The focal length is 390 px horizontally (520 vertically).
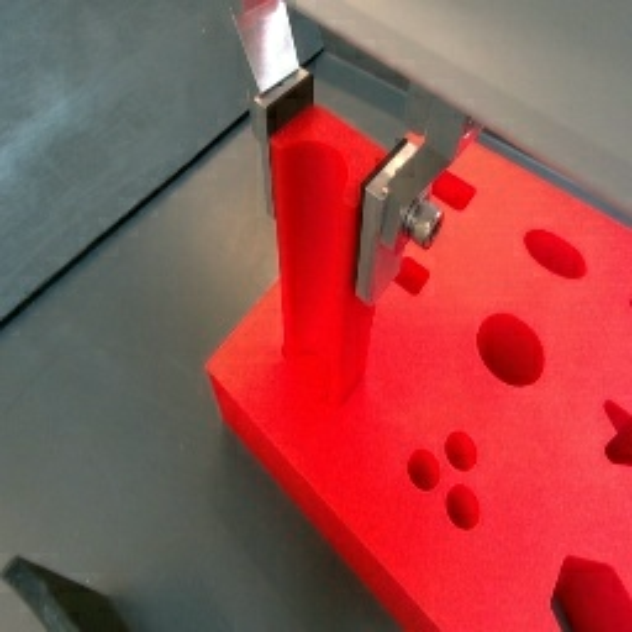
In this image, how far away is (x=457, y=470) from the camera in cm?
17.6

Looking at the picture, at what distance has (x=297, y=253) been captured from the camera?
0.494 feet

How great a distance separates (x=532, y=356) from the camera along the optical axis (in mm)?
213

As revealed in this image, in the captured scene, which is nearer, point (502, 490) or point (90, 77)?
point (502, 490)

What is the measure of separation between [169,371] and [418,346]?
16.1cm

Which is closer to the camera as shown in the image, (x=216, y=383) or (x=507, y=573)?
(x=507, y=573)

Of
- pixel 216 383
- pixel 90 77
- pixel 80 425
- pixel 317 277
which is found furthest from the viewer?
pixel 90 77

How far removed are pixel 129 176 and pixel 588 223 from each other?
1.123 feet

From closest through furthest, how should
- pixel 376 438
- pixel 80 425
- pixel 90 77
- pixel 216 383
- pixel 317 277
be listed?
pixel 317 277 → pixel 376 438 → pixel 216 383 → pixel 80 425 → pixel 90 77

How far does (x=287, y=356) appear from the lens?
0.659ft

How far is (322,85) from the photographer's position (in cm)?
41.4

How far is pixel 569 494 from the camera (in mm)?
171

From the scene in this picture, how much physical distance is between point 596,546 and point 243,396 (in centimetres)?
16.4

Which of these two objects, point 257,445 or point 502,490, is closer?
point 502,490

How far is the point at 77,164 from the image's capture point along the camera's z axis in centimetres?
30.2

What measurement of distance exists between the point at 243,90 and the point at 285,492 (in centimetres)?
29.9

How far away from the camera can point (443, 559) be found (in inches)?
6.29

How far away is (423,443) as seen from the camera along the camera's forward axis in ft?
0.598

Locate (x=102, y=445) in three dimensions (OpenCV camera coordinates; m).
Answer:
(-0.126, 0.060, 0.234)

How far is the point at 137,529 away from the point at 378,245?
0.184 m

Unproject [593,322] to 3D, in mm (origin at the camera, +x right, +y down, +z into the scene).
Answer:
(158, 3, 212)

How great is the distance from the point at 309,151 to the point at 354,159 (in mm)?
16

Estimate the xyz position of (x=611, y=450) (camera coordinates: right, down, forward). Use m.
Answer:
(0.165, 0.055, 0.209)
